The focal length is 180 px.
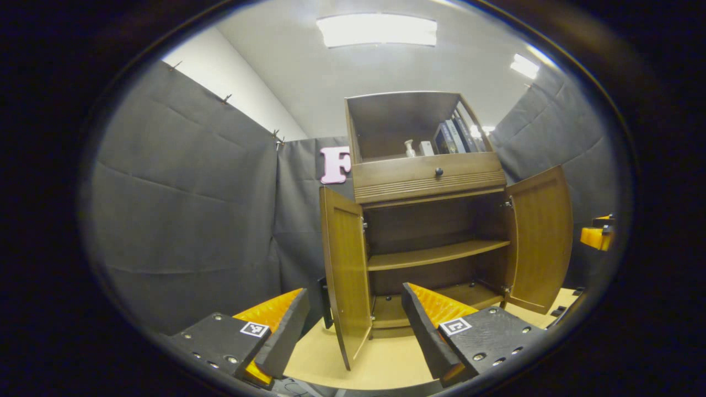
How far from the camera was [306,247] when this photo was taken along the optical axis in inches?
44.33

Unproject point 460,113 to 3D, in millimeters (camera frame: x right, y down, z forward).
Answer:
(601, -549, 725)

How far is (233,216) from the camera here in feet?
2.731

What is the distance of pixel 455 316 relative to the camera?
0.074 metres

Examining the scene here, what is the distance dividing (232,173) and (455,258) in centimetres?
120.7

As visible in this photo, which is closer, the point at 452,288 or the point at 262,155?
the point at 452,288

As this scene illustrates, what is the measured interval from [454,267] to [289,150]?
1.493 metres

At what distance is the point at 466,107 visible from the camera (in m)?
0.647

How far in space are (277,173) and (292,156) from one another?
19.5 centimetres

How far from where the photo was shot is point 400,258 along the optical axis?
635mm

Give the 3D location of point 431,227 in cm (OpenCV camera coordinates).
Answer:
(41.2, 15.6, 83.7)

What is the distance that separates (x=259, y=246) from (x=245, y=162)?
62.9 cm

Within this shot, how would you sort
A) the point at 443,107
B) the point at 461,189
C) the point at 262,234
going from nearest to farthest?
the point at 461,189
the point at 443,107
the point at 262,234

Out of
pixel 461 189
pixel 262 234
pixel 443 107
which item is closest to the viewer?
pixel 461 189

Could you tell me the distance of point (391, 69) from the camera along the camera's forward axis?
143.6 cm

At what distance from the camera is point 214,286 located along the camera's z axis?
0.561 meters

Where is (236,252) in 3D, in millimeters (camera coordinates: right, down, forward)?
(-625, 317, 778)

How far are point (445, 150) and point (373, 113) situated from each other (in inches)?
17.95

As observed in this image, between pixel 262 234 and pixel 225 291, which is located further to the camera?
pixel 262 234

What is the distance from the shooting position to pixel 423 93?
670mm

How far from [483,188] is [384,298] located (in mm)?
739

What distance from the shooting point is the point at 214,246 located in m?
0.654

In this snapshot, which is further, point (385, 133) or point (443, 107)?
point (385, 133)
